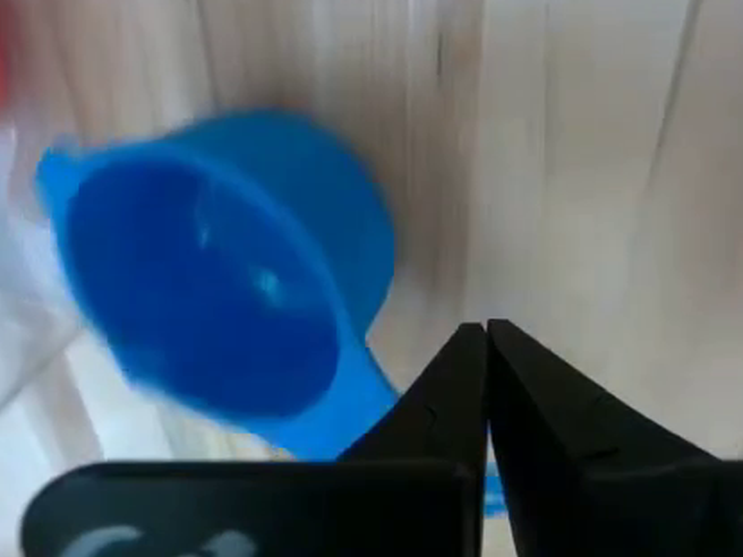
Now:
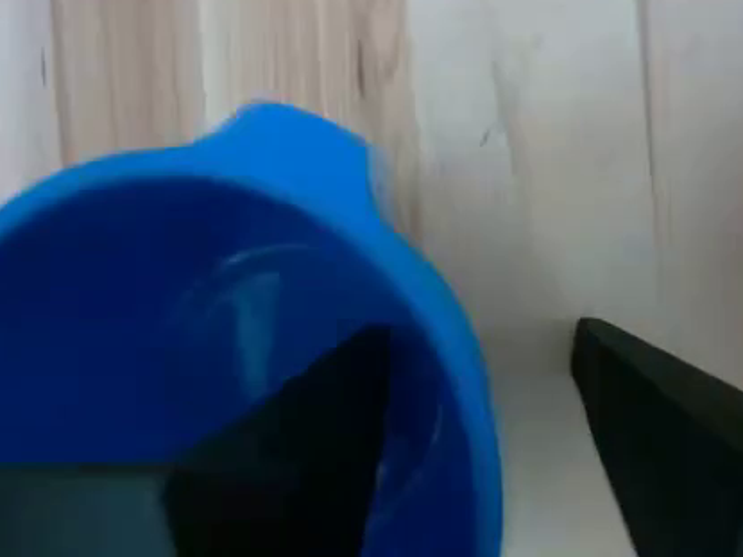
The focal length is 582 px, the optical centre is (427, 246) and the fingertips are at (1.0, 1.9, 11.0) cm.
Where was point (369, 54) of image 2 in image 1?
[448, 42]
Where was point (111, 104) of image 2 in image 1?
[241, 21]
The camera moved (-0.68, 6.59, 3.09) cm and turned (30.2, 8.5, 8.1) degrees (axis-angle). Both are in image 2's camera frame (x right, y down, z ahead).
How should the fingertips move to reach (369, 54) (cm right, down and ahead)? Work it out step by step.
Same point in image 1: (448, 42)
Lens distortion: small
Without the rotation = (448, 42) rotated by (-30.2, -8.5, -8.1) degrees = (354, 362)
Disparity in y = 362 - 54 = 308 px
Pixels from centre = 362 - 246 = 116 px
Depth = (focal length * move down - pixels from centre * move ahead) / disparity = (582 * 6.59 - 116 * 3.09) / 308 = (3835.38 - 358.44) / 308 = 3476.94 / 308 = 11.3 cm
Right of the camera = (x - centre x) * depth / focal length = (369 - 427) * 11.3 / 582 = -1.1 cm
Down from the camera = (y - centre y) * depth / focal length = (54 - 246) * 11.3 / 582 = -3.7 cm
Offset = (right, down, depth) - fingertips = (-1.1, -3.7, 11.3) - (1.0, 1.9, 11.0) = (-2.1, -5.6, 0.3) cm
If I closed now, would that point be between the fingertips? no
